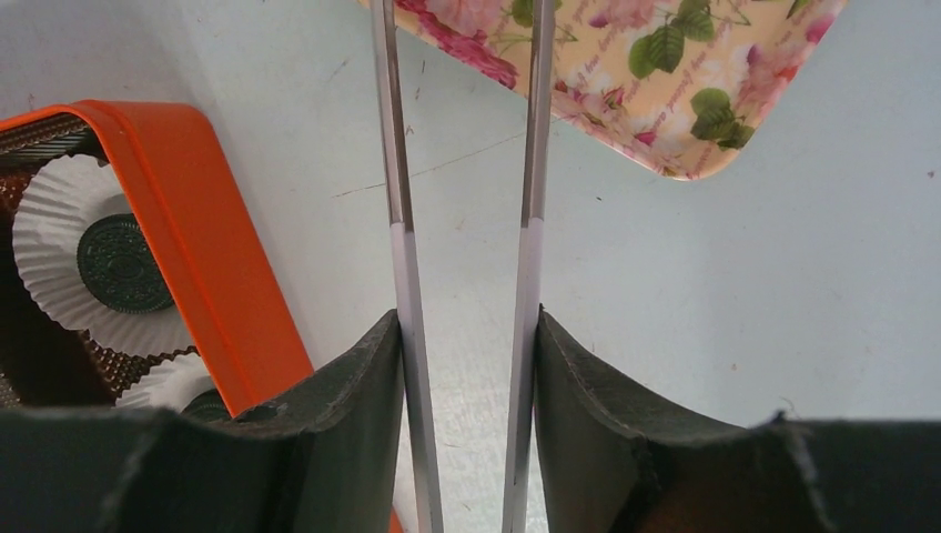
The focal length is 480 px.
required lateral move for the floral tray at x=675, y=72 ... right
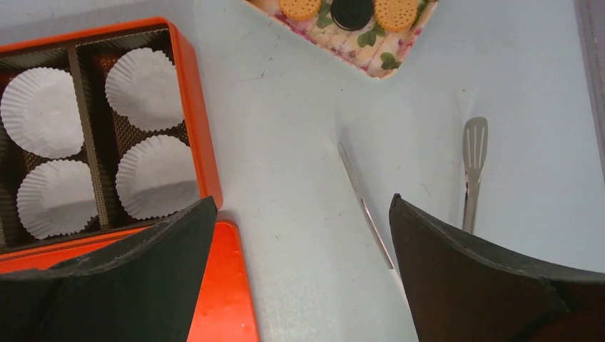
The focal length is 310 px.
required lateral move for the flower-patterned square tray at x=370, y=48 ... right
